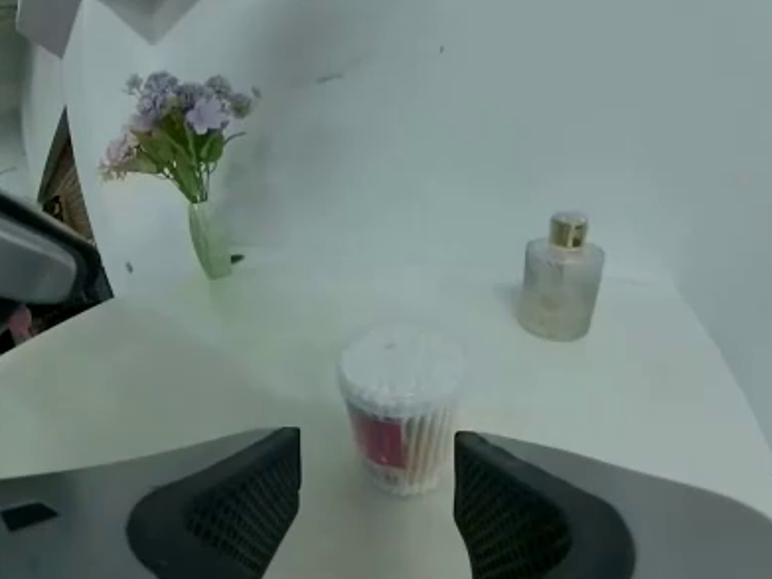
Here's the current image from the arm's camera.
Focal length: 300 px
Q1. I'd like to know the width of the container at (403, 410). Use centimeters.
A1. approx. 4.4 cm

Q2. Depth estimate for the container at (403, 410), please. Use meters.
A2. approx. 0.107 m

